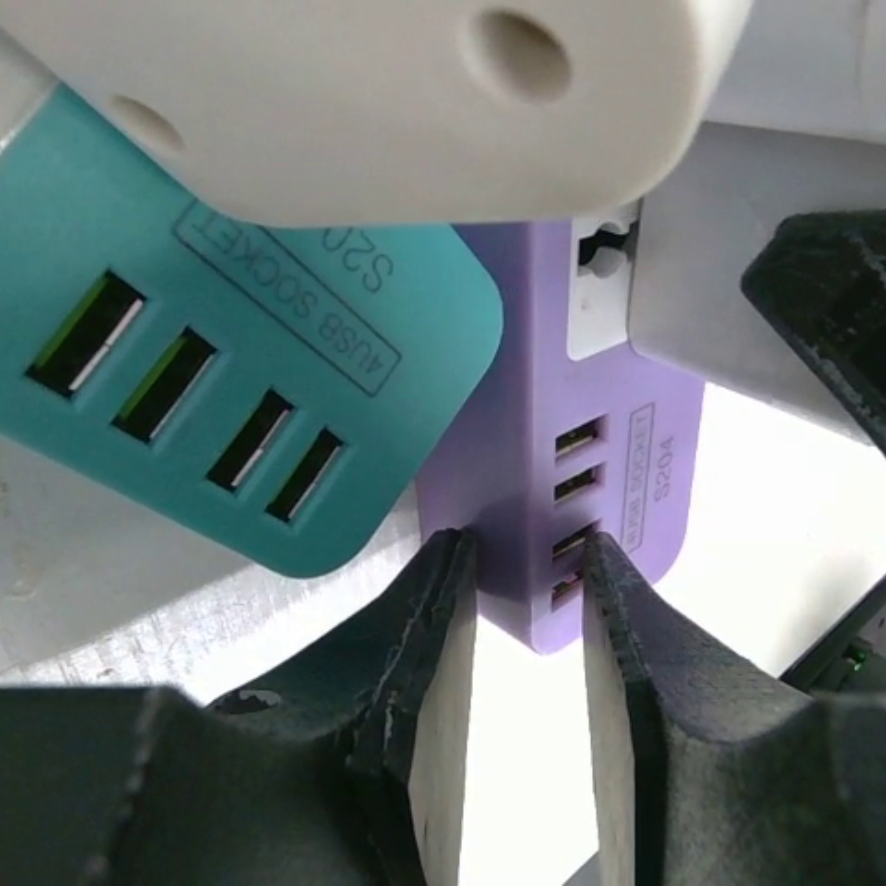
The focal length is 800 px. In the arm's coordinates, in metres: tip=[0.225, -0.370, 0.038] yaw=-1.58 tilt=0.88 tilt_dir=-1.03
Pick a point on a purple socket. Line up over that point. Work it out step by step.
Purple socket: at (501, 488)
Spot straight below the gripper: (516, 535)
Gap right in the picture ~ -0.008 m
Gap up in the picture ~ 0.016 m
Picture right, in the arm's axes = (cos(yaw), sin(yaw)) = (cos(-1.58), sin(-1.58)) = (-0.009, -1.000)
Picture up, in the arm's axes = (-sin(yaw), cos(yaw)) = (1.000, -0.009)
Move = gap right * picture right + gap up * picture up = -0.008 * (-0.009, -1.000) + 0.016 * (1.000, -0.009) = (0.016, 0.008) m
Target = tip + move = (0.225, -0.370) + (0.016, 0.008) = (0.241, -0.362) m
Length of the move = sqrt(0.016**2 + 0.008**2) = 0.018 m
Lined up to begin with (within 0.02 m)? 0.018 < 0.02, so yes
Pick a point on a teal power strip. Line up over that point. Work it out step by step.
Teal power strip: at (235, 364)
Spot straight below the gripper: (516, 535)
Gap right in the picture ~ -0.052 m
Gap up in the picture ~ 0.052 m
Picture right, in the arm's axes = (cos(yaw), sin(yaw)) = (cos(-1.58), sin(-1.58)) = (-0.009, -1.000)
Picture up, in the arm's axes = (-sin(yaw), cos(yaw)) = (1.000, -0.009)
Move = gap right * picture right + gap up * picture up = -0.052 * (-0.009, -1.000) + 0.052 * (1.000, -0.009) = (0.052, 0.052) m
Target = tip + move = (0.225, -0.370) + (0.052, 0.052) = (0.277, -0.318) m
Length of the move = sqrt(0.052**2 + 0.052**2) = 0.074 m
Lined up to begin with (within 0.02 m)? 0.074 >= 0.02, so no
